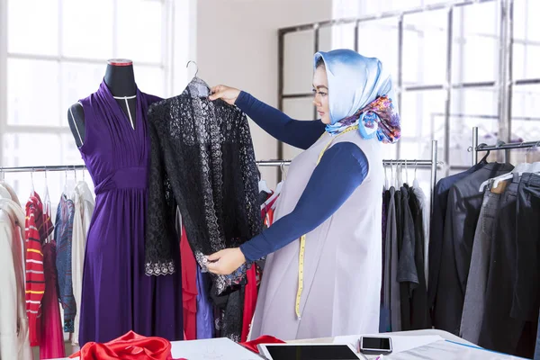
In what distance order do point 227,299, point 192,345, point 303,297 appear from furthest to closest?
point 227,299, point 303,297, point 192,345

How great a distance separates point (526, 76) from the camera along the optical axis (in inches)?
150

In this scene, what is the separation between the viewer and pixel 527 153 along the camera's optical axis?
12.6 feet

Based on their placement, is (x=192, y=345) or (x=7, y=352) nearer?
(x=192, y=345)

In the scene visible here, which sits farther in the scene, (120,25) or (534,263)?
(120,25)

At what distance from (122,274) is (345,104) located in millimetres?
892

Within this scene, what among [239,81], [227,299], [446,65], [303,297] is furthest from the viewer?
[239,81]

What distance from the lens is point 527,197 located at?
8.46ft

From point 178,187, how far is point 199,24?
2774 millimetres

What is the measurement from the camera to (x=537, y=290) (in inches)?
100

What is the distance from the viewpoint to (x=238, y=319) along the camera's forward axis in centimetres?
255

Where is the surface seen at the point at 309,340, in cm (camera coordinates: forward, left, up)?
(155, -9, -37)

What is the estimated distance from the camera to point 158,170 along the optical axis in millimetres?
2139

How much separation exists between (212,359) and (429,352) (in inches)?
18.3

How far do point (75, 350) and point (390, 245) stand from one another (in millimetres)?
1430

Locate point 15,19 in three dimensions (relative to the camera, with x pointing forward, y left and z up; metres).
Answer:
(4.13, 1.57, 0.99)

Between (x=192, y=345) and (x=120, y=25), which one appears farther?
(x=120, y=25)

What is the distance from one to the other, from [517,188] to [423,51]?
1.88 meters

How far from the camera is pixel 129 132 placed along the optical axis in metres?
2.16

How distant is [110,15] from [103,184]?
2.69 meters

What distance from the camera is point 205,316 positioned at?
261 cm

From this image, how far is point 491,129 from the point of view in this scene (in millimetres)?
3982

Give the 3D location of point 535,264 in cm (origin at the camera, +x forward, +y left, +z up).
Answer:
(254, -100, -32)
